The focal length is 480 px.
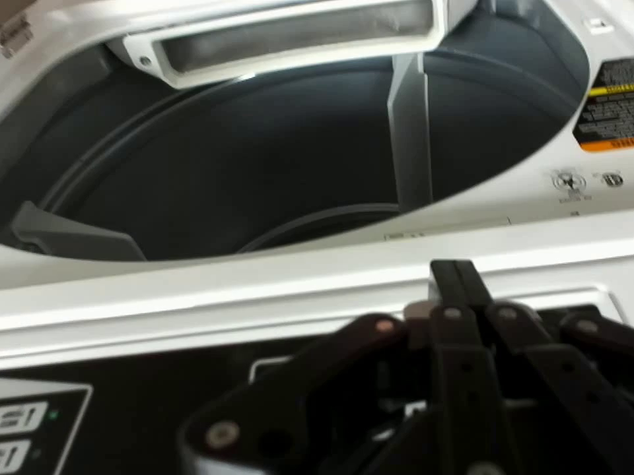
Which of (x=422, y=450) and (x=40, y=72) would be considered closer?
(x=422, y=450)

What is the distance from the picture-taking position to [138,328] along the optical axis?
0.736 ft

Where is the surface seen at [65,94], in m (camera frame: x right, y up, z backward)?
(-0.276, 0.159, -0.566)

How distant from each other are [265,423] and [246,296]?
139 mm

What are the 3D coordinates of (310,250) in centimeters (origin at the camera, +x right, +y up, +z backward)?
(-0.3, -0.6, -24.2)

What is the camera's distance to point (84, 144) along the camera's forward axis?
62.8cm

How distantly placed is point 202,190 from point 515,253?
665 mm

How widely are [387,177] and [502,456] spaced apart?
83.3cm

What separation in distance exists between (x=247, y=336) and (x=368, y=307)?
5.2 centimetres

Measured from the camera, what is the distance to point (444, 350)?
0.336 ft

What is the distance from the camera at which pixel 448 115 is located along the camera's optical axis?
77.5cm

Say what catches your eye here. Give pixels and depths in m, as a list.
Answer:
- black panel (160, 389): 0.198 m
- buttons (16, 420): 0.202 m

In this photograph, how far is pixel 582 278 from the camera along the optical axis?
194mm

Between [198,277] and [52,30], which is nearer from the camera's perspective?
[198,277]

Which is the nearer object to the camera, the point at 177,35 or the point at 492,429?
the point at 492,429

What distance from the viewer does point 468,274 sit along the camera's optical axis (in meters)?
0.15

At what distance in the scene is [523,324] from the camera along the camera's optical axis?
118 millimetres

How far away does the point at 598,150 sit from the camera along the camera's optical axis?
27.6 cm
